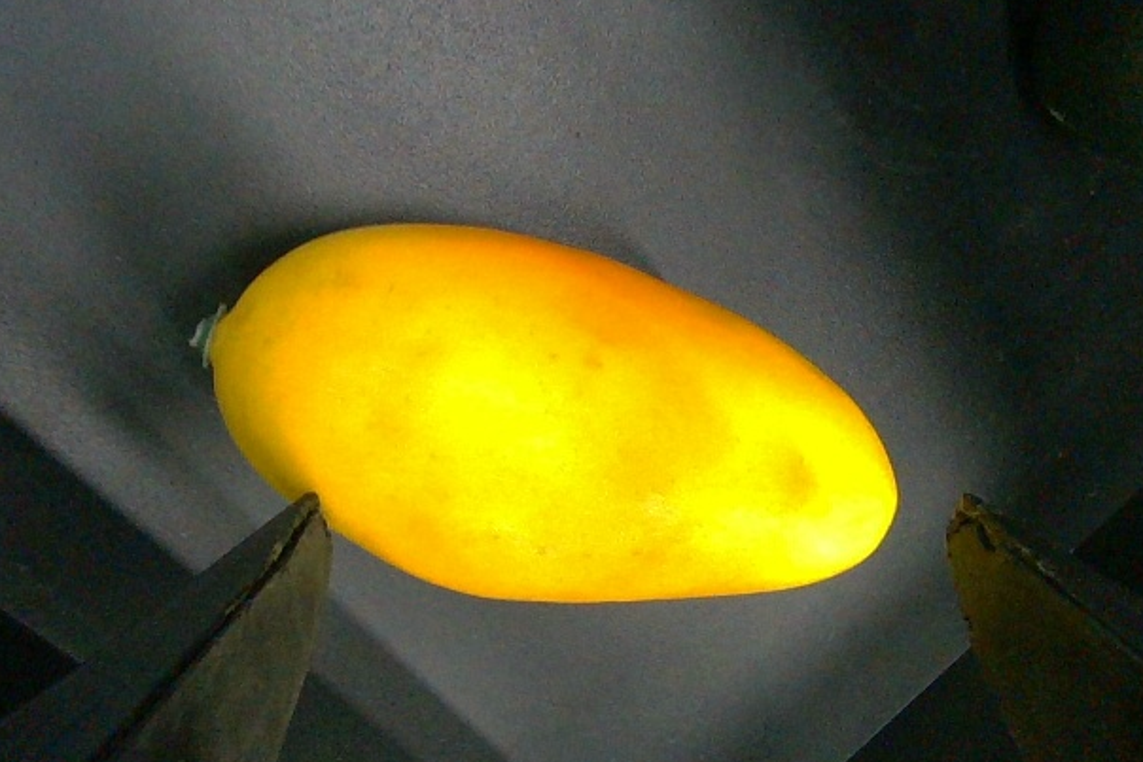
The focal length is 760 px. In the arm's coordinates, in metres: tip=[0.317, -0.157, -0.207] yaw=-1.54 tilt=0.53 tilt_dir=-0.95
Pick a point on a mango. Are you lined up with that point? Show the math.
Mango: pixel (551, 416)
Spot straight below the gripper: (609, 505)
Error right in the picture ≈ -0.007 m
Error up in the picture ≈ 0.012 m
Picture right, in the arm's axes = (cos(yaw), sin(yaw)) = (cos(-1.54), sin(-1.54)) = (0.031, -1.000)
Picture up, in the arm's axes = (-sin(yaw), cos(yaw)) = (1.000, 0.031)
Move = error right × picture right + error up × picture up = -0.007 × (0.031, -1.000) + 0.012 × (1.000, 0.031) = (0.012, 0.007) m
New position = tip + move = (0.317, -0.157) + (0.012, 0.007) = (0.329, -0.150) m
Distance to move = √(0.012² + 0.007²) = 0.014 m
Lined up (within 0.02 m)? 0.014 < 0.02, so yes
